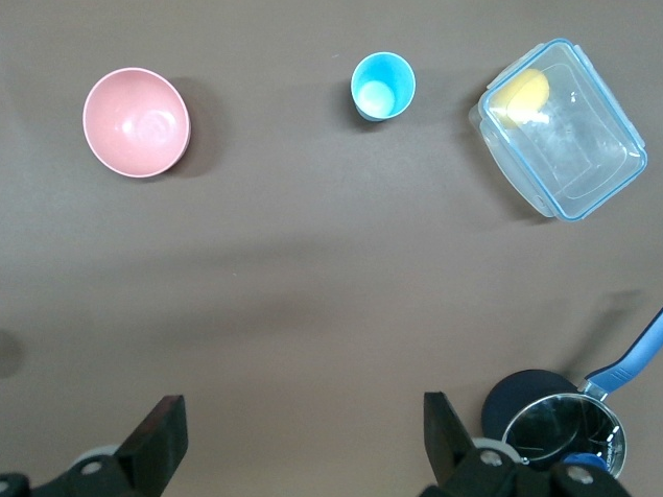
Question: Quick sanity check: the point at (77, 450) more than 40 centimetres out from the camera?
Answer: yes

Question: What's the depth to the point at (90, 412)? Use centimeters.
Answer: ~62.2 centimetres

Question: I'd like the distance from the camera to the pot at (561, 432). Use centimeters.
Answer: ~57.9 centimetres

Question: What's the range from the camera to the point at (278, 430)? Use centimeters.
Answer: ~62.6 centimetres

